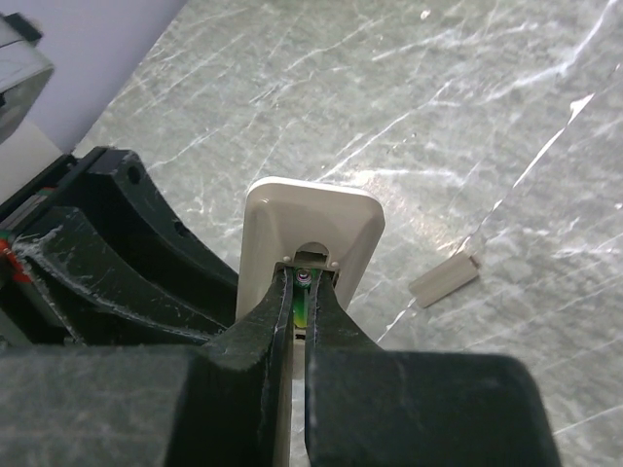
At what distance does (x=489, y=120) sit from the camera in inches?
13.53

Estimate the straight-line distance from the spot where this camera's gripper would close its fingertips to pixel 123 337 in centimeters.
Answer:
8.3

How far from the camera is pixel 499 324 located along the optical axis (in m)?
0.303

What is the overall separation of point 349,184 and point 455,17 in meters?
0.198

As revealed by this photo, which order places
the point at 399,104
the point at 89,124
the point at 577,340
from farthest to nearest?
the point at 89,124 → the point at 399,104 → the point at 577,340

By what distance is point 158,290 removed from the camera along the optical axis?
0.509ft

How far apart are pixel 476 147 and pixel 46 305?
0.332 meters

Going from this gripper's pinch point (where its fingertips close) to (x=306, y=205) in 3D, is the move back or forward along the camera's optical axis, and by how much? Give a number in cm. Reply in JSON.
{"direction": "back", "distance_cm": 2.3}

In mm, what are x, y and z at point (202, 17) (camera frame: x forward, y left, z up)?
(520, 159, 294)

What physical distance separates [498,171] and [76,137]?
0.600 m

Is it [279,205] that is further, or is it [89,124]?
[89,124]

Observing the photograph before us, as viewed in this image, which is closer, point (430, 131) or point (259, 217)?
point (259, 217)

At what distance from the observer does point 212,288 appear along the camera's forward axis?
7.22 inches

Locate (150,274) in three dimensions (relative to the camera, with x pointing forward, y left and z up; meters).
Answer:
(0.182, 0.080, -0.021)

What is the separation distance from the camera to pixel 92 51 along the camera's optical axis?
534mm

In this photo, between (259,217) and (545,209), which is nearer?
(259,217)

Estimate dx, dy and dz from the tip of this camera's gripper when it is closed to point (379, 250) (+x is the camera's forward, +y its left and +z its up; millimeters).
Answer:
(205, -61, 1)

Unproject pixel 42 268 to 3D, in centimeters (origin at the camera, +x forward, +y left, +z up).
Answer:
(12.2, 8.9, -1.2)

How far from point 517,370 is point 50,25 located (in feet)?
2.096

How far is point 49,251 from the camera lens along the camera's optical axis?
0.392 feet

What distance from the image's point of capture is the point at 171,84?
51.3cm

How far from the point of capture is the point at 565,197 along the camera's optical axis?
12.08 inches

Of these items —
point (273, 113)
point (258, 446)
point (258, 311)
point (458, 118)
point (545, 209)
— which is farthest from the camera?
point (273, 113)

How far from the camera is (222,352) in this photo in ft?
0.235

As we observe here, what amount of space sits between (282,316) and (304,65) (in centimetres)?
40.0

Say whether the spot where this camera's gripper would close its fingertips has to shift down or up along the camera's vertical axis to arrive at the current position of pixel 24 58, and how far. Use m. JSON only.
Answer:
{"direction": "up", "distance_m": 0.067}

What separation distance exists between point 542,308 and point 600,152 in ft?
0.443
